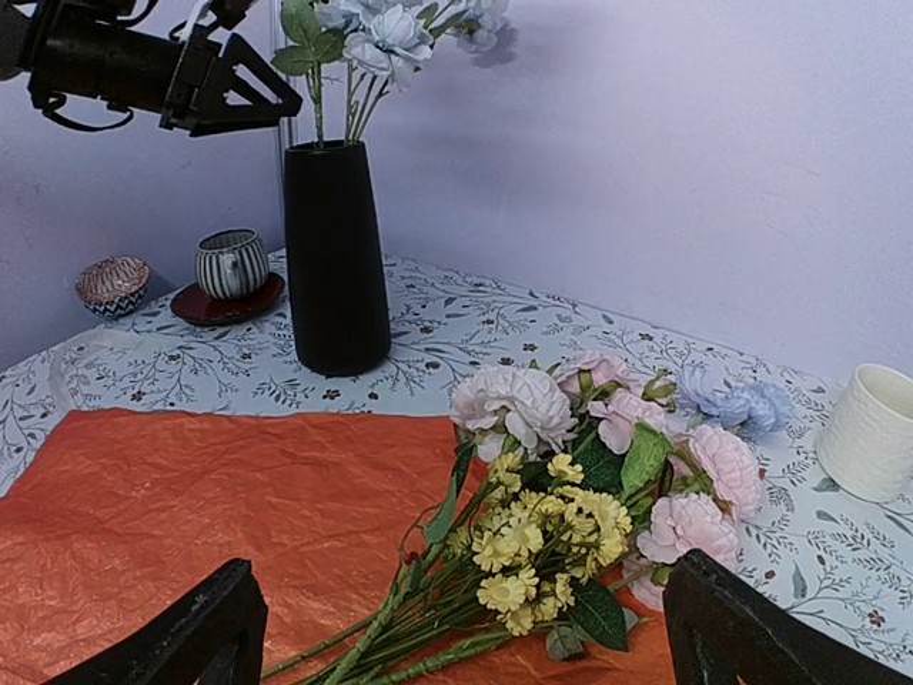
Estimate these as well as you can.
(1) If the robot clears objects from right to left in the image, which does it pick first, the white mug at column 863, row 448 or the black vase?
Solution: The white mug
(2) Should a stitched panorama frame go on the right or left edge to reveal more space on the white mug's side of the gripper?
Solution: Right
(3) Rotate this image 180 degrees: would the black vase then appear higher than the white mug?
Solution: No
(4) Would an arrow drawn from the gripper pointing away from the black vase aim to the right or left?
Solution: Right
